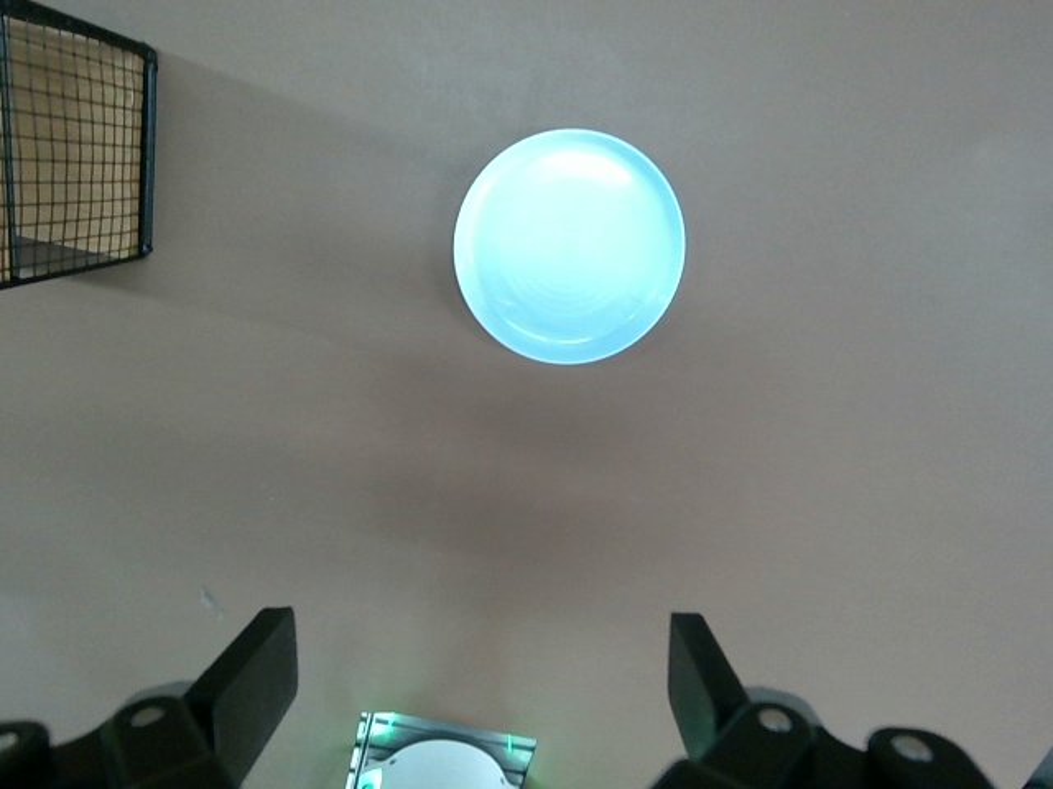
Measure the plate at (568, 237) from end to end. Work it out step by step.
True span ≈ 18.6 cm
Endpoints: (570, 130), (570, 364)
Span in the image = 364 - 130 = 234 px
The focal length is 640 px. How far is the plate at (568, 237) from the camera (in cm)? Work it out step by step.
Distance from the camera = focal length * true span / span in the image = 640 * 18.6 / 234 = 50.9 cm
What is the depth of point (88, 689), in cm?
66.9
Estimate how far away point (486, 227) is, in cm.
51.4
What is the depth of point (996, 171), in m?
0.510
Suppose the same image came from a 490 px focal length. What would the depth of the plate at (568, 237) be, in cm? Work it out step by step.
Distance from the camera = focal length * true span / span in the image = 490 * 18.6 / 234 = 38.9 cm
